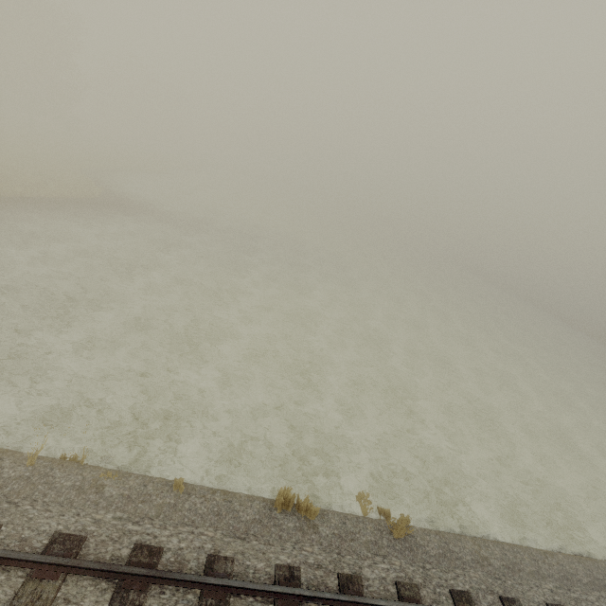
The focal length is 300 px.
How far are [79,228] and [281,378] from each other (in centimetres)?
1626

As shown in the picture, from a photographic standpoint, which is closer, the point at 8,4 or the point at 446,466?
the point at 446,466

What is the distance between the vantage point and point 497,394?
2000cm

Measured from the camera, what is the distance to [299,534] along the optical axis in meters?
7.15

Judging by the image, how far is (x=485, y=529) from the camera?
34.2 ft

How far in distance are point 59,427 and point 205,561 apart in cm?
573

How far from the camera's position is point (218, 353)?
1373cm

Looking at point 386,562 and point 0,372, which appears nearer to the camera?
point 386,562

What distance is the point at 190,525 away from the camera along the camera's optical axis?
652 centimetres

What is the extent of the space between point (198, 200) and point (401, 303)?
27393 mm

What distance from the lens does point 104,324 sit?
1260 centimetres

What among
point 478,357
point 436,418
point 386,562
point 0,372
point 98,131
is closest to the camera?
point 386,562

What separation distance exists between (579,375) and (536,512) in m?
24.5

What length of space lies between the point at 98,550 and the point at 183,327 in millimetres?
9652

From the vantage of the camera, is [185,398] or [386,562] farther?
[185,398]

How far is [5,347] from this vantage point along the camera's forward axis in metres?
9.95

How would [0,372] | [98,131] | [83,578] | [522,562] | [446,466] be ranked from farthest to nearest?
[98,131], [446,466], [0,372], [522,562], [83,578]

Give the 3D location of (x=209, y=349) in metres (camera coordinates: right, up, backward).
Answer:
(-4.23, -2.12, -13.73)
